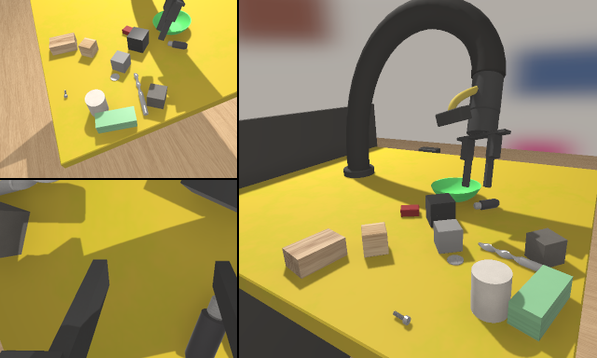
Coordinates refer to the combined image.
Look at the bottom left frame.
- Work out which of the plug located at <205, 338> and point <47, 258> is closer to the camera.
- the plug located at <205, 338>
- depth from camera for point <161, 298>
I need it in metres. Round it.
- roughly 0.19m
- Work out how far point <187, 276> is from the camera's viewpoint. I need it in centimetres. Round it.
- roughly 18cm
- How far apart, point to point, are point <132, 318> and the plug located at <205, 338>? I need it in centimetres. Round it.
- roughly 6cm
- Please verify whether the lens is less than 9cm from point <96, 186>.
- nope
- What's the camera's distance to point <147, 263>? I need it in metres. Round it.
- roughly 0.19m
